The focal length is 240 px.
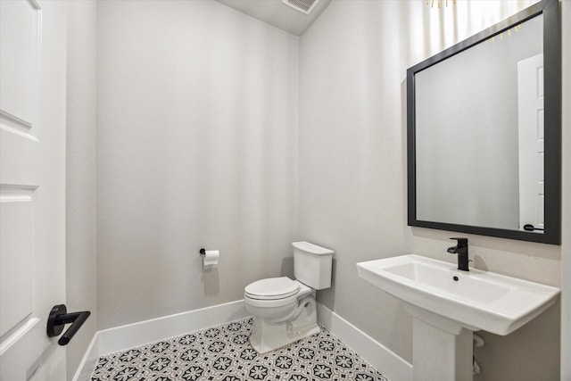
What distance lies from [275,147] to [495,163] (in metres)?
1.74

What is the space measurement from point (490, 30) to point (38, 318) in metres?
1.95

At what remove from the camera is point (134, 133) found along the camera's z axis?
1.88 m

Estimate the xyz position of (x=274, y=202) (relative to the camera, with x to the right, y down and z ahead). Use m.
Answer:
(-0.11, 0.12, 2.47)

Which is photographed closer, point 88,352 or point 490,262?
point 490,262

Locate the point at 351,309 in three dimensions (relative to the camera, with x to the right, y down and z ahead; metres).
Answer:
(0.52, 0.94, 1.92)

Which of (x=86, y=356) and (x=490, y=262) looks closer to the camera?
(x=490, y=262)

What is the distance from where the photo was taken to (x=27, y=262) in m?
0.54

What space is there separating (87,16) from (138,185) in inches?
44.2

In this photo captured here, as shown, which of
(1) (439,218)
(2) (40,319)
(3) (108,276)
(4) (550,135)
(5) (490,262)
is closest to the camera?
(2) (40,319)

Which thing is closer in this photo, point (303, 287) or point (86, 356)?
point (86, 356)

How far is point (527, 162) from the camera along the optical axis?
1060mm

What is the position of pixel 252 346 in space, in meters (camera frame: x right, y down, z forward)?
(-0.25, 1.19, 1.86)

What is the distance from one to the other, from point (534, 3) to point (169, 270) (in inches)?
104

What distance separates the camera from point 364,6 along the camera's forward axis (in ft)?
5.95

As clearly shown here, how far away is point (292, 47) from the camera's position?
258 centimetres

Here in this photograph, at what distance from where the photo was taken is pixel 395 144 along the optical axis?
1.59 m

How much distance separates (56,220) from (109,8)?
1.95 m

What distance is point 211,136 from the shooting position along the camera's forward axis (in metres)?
2.16

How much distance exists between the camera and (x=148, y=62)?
1930 millimetres

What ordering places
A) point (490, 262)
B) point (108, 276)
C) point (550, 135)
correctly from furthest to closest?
point (108, 276)
point (490, 262)
point (550, 135)

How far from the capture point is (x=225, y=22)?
88.1 inches

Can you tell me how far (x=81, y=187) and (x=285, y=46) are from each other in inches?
87.0
